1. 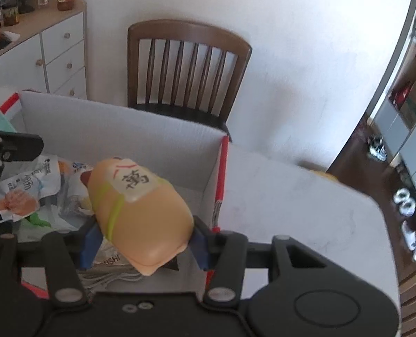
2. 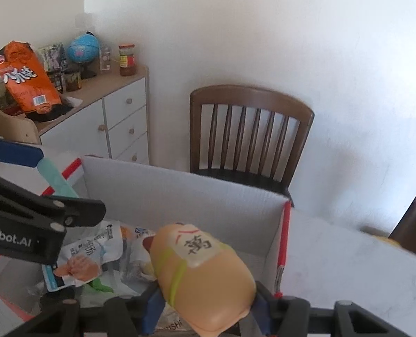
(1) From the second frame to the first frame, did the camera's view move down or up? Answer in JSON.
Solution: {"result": "down"}
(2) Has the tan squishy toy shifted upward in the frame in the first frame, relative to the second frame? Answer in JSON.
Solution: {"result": "yes"}
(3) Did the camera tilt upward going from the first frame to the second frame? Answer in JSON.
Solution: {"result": "yes"}
